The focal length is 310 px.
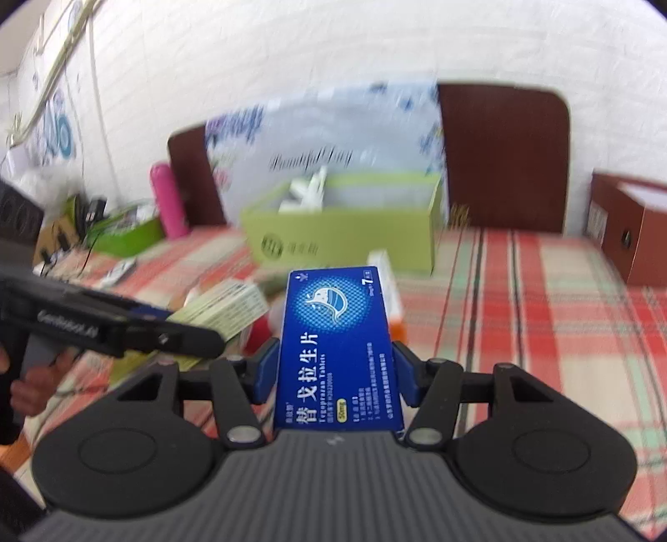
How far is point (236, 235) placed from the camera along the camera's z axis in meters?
0.63

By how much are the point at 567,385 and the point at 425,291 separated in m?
0.20

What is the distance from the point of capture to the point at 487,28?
32.6cm

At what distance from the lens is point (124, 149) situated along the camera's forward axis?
766mm

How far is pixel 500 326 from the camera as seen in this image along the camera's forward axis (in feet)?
0.92

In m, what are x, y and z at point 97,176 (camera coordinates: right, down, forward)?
(-0.912, -0.360, 0.894)

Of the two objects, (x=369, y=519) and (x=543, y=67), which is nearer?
(x=369, y=519)

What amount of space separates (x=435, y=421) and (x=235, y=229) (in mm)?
660

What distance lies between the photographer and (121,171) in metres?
0.82

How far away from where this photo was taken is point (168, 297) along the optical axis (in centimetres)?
44.2

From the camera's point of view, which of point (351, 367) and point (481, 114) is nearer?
point (351, 367)

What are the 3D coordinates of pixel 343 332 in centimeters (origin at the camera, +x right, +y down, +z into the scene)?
(0.4, 2.7, 13.5)

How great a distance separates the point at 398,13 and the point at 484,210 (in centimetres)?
36.1

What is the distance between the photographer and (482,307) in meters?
0.31

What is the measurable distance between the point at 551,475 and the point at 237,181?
677 mm

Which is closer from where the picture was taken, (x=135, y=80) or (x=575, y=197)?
(x=575, y=197)

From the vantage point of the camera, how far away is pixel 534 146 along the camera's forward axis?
0.38m

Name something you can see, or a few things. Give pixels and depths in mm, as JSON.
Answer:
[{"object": "blue pill box", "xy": [337, 346], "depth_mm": 129}]
